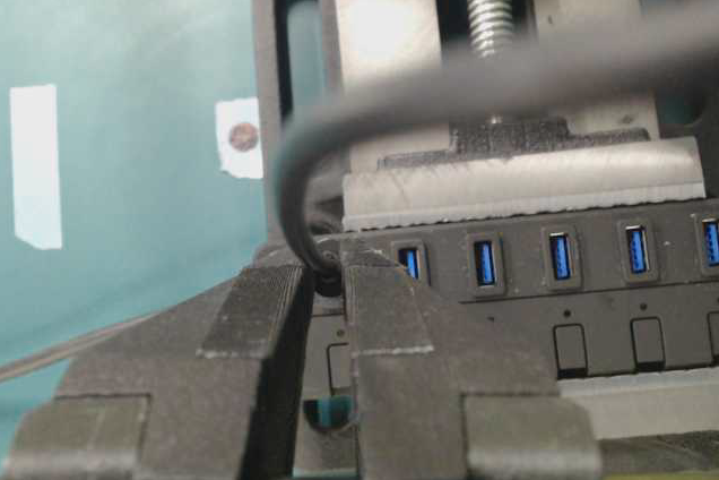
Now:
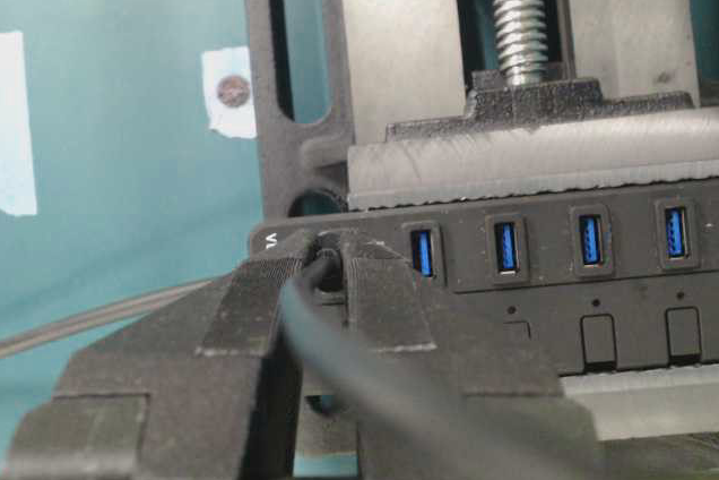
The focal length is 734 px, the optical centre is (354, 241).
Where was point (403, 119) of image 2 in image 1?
[392, 153]
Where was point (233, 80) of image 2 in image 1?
[243, 127]
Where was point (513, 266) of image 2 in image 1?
[492, 280]
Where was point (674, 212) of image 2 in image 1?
[635, 232]
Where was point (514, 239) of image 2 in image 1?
[492, 256]
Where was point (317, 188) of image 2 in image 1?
[317, 222]
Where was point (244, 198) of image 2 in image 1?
[251, 232]
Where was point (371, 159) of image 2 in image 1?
[364, 185]
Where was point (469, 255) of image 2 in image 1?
[452, 270]
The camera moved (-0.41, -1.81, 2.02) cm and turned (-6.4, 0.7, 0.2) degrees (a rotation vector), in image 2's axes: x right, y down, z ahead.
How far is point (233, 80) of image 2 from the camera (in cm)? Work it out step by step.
Match in image 1: (243, 127)
Lens distortion: small
Corrected for the turn = (243, 127) rotated by (6.4, -0.7, -0.2) degrees = (230, 41)
Parallax in y = 41 - 80 = -39 px
Pixels from centre = 41 - 241 = -200 px
Depth = (focal length × move down - pixels from centre × move ahead) / parallax = (734 × (-1.81) - (-200) × 2.02) / (-39) = (-1328.54 - (-404)) / (-39) = -924.54 / (-39) = 23.7 cm
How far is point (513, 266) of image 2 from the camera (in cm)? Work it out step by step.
Match in image 1: (492, 280)
Lens distortion: small
Corrected for the turn = (492, 280) rotated by (6.4, -0.7, -0.2) degrees = (483, 197)
Parallax in y = 197 - 266 = -69 px
Pixels from centre = 197 - 241 = -44 px
Depth = (focal length × move down - pixels from centre × move ahead) / parallax = (734 × (-1.81) - (-44) × 2.02) / (-69) = (-1328.54 - (-88.88)) / (-69) = -1239.66 / (-69) = 18.0 cm
